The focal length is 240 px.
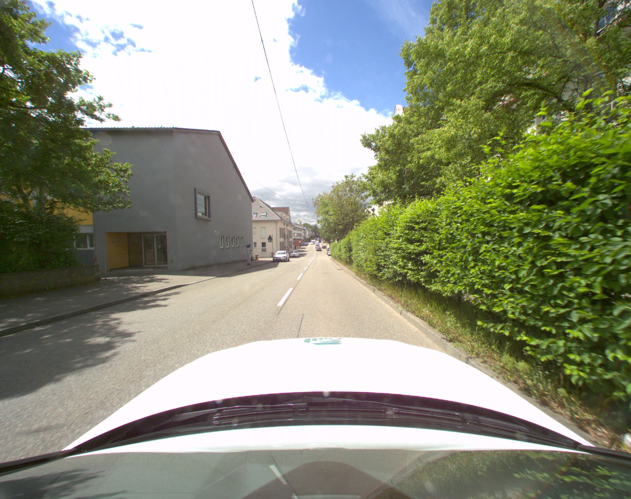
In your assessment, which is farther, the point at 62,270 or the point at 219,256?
the point at 219,256

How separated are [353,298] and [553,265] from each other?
567 cm

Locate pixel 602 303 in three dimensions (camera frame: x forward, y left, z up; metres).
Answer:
(1.63, -1.95, -0.38)

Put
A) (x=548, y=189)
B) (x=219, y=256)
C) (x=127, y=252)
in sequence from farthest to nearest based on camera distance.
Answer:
1. (x=219, y=256)
2. (x=127, y=252)
3. (x=548, y=189)

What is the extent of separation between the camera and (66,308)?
6.37m

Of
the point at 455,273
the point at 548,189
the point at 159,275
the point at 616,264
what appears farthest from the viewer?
the point at 159,275

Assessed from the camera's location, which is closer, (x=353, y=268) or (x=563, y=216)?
(x=563, y=216)

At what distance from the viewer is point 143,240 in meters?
18.5

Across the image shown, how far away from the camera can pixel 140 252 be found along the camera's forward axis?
65.8 ft

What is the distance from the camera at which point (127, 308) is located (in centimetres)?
678

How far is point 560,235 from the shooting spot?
199 cm

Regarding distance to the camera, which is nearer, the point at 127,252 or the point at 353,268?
the point at 353,268

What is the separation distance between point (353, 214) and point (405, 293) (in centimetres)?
1492

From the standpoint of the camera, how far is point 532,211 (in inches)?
91.4

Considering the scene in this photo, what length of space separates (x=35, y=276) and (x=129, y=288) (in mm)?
2753

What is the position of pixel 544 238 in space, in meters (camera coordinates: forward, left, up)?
(2.04, -1.95, 0.08)

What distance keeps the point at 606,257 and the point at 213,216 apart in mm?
24301

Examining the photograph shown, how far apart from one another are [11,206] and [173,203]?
828cm

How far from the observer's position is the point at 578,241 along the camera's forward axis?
1.77 meters

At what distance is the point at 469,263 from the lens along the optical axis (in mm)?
3181

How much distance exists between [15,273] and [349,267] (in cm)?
1503

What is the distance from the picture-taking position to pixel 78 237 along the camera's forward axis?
33.7 feet

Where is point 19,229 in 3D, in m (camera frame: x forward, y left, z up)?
(8.18, 10.41, 0.65)
